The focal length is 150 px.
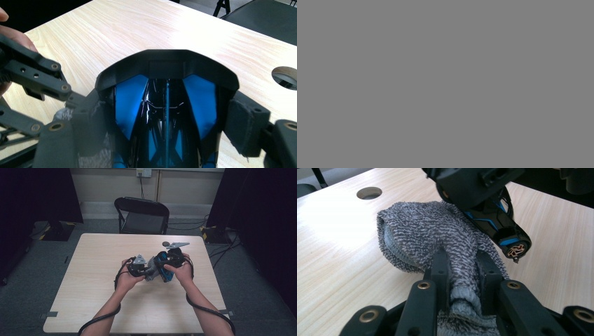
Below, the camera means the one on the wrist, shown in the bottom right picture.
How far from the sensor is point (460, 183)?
0.080 metres

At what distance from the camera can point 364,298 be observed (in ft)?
0.581

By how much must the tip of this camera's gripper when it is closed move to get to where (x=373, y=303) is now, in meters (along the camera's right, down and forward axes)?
(-0.093, 0.052, 0.061)

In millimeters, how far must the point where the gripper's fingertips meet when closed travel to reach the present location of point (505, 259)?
137

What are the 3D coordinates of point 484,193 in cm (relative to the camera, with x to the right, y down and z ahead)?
(2.2, -3.3, 8.5)

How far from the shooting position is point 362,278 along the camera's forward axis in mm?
193

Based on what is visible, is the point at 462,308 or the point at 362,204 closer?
the point at 462,308

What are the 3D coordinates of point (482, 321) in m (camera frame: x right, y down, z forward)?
(0.019, 0.036, 0.077)

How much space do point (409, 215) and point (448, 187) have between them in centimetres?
3.1

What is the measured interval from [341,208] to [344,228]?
0.057 m

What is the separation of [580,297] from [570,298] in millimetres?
14

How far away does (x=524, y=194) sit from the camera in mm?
346

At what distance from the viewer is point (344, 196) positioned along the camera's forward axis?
301mm

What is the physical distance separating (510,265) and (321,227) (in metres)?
0.302

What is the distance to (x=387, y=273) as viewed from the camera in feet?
0.656

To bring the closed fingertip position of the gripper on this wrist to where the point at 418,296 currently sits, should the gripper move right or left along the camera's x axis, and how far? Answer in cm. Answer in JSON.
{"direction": "left", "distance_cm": 2.0}

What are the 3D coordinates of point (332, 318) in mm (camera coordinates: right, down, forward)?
(-121, 71, 162)

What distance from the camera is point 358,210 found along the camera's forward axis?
27.7 cm

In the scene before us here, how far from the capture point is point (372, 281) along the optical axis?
19.1 cm

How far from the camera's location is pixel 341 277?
19.2 centimetres

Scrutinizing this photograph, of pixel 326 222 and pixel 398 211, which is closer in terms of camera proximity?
pixel 398 211

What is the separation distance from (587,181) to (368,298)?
240 mm

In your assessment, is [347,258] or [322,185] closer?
[347,258]

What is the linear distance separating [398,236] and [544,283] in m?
0.204

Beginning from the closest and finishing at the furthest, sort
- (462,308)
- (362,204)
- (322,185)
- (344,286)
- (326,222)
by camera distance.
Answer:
(462,308)
(344,286)
(326,222)
(362,204)
(322,185)

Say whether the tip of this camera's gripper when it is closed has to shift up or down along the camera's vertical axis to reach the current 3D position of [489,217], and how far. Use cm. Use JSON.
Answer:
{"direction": "up", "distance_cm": 3.4}

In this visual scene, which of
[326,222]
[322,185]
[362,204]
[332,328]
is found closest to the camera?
[332,328]
